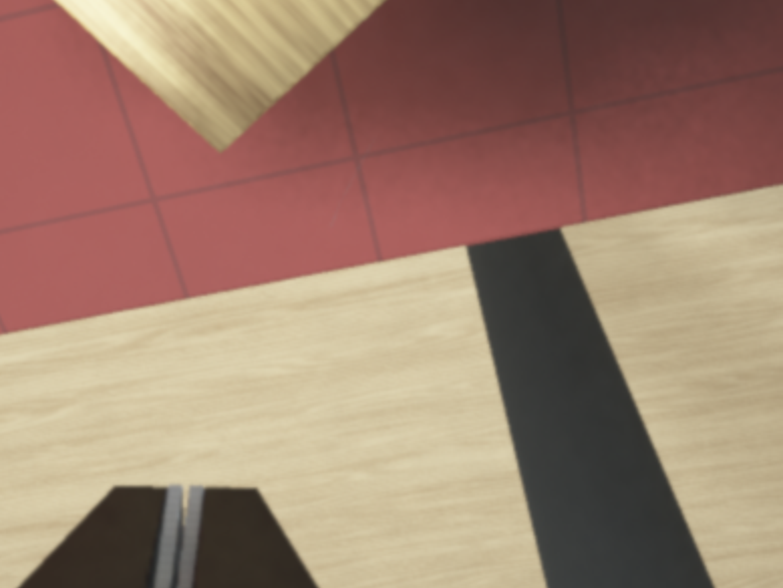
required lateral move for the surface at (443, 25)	Right
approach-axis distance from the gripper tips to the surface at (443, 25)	124mm
